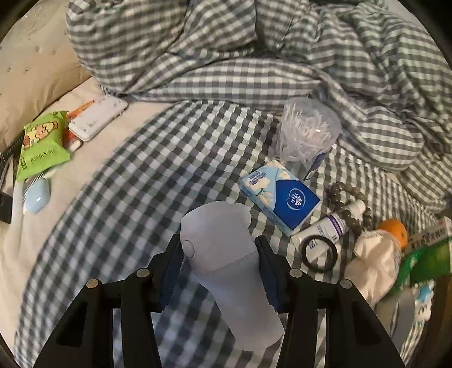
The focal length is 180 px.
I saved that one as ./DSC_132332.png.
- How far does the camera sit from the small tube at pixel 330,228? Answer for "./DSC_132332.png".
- 163 millimeters.
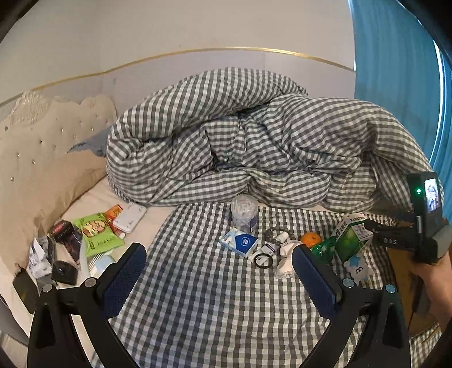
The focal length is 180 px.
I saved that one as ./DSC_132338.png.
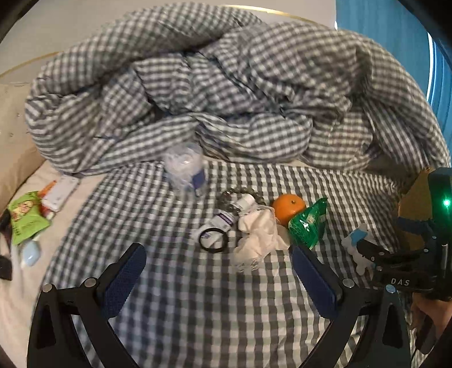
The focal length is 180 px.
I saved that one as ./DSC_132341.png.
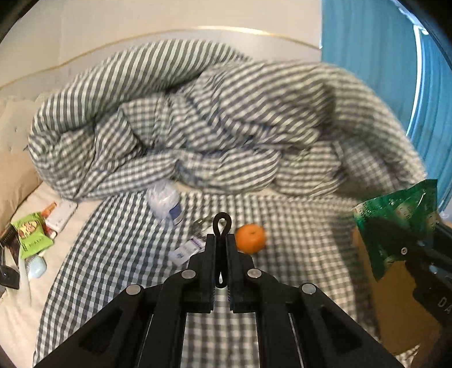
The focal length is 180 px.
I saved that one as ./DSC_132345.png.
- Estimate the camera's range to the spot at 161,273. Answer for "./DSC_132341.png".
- 192 millimeters.
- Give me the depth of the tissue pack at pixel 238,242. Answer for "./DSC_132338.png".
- 381 millimeters.
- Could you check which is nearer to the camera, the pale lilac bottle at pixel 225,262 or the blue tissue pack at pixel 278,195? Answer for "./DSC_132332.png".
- The pale lilac bottle.
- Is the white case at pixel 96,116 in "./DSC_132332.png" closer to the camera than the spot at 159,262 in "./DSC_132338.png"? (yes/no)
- Yes.
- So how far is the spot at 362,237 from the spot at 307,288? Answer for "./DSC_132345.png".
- 294 millimeters.
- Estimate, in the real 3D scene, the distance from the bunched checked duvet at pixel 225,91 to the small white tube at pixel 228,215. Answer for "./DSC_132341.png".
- 238 millimeters.
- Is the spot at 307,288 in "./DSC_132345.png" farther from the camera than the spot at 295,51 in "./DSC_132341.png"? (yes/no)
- No.
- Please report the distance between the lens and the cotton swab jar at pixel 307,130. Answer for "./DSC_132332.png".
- 153 millimeters.
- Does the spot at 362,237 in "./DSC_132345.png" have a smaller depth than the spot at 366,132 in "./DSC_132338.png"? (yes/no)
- Yes.
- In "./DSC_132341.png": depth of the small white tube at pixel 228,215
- 263 millimeters.
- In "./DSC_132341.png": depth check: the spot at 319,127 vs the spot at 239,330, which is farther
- The spot at 319,127.
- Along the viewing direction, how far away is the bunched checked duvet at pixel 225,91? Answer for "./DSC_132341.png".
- 323 millimeters.
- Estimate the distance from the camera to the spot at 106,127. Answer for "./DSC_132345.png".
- 337 millimeters.
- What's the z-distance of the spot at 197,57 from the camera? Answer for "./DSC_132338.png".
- 1034 millimeters.
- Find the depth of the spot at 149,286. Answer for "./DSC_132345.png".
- 236 millimeters.
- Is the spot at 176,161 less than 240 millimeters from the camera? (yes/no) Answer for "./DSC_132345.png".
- No.
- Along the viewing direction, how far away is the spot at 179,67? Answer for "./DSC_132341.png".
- 316 millimeters.
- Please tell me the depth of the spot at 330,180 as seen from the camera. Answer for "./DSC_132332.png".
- 206 millimeters.
